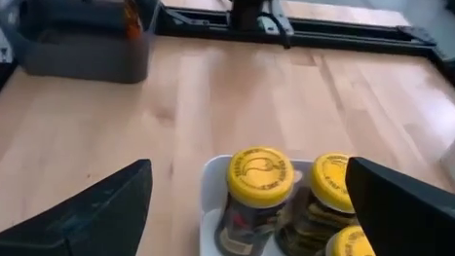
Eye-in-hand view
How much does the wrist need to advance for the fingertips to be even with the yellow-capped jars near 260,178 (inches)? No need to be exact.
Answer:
About 4 inches.
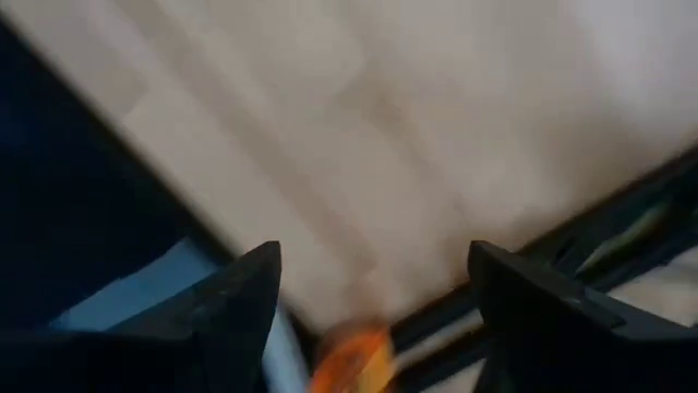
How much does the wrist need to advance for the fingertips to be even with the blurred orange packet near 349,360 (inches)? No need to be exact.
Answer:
About 6 inches.
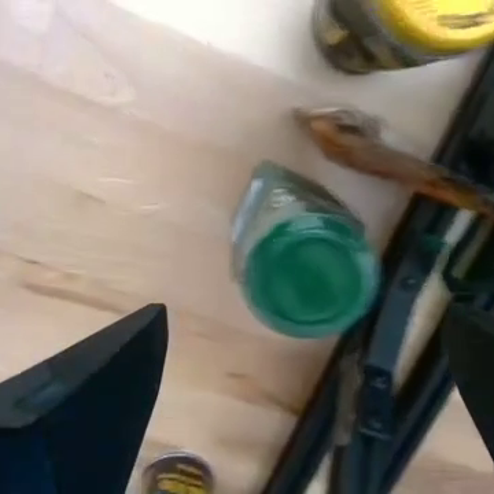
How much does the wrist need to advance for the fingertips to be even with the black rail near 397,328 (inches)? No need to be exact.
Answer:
About 4 inches.
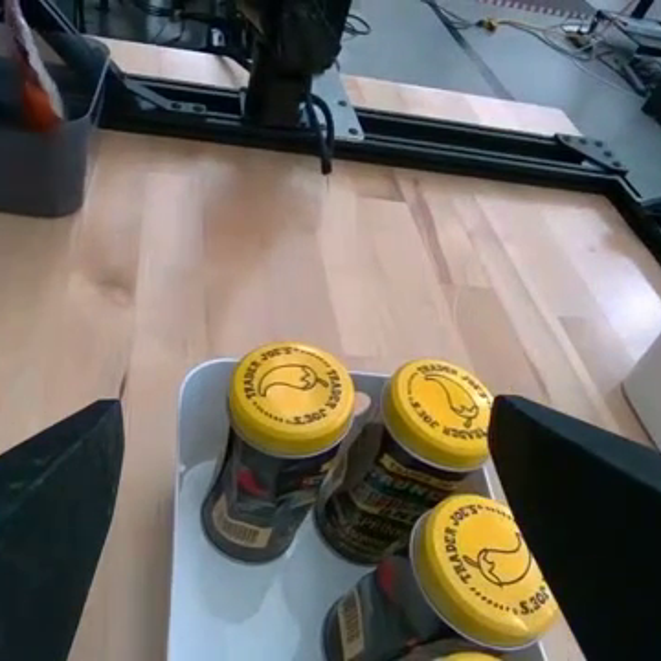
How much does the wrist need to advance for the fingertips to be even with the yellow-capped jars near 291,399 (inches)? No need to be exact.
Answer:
About 4 inches.
